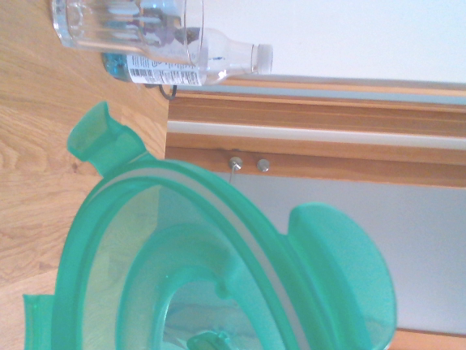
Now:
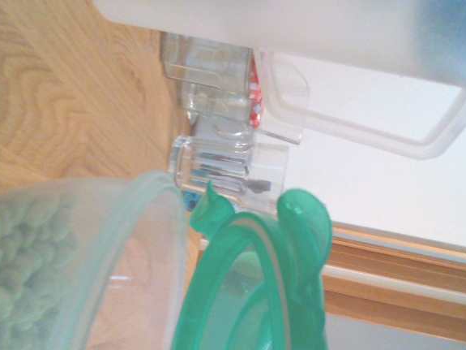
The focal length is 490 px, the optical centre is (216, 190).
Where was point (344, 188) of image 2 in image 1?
[324, 35]
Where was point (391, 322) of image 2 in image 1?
[421, 180]
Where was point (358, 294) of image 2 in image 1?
[385, 156]
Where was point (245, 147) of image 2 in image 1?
out of view
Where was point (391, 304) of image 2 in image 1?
[421, 162]
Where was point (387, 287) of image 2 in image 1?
[415, 145]
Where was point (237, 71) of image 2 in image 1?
out of view
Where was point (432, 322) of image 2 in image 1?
[465, 174]
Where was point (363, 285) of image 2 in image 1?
[389, 147]
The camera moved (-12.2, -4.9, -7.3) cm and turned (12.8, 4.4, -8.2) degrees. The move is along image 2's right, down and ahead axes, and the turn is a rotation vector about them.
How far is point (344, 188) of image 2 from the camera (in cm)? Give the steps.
In image 1: (324, 35)
Lens distortion: small
With the camera's turn undone = (324, 35) rotated by (-12.8, -4.4, 8.2) degrees = (294, 164)
Disparity in x = 294 - 344 = -50 px
Pixels from centre = 294 - 216 = 78 px
Depth = (focal length × move right - pixels from centre × move ahead) / disparity = (490 × (-12.2) - 78 × (-7.3)) / (-50) = (-5978 - (-569.4)) / (-50) = -5408.6 / (-50) = 108.2 cm
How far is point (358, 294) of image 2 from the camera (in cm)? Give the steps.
In image 1: (385, 156)
Lens distortion: small
With the camera's turn undone = (385, 156) rotated by (-12.8, -4.4, 8.2) degrees = (341, 287)
Disparity in x = 341 - 358 = -17 px
Pixels from centre = 341 - 216 = 125 px
Depth = (focal length × move right - pixels from centre × move ahead) / disparity = (490 × (-12.2) - 125 × (-7.3)) / (-17) = (-5978 - (-912.5)) / (-17) = -5065.5 / (-17) = 298.0 cm
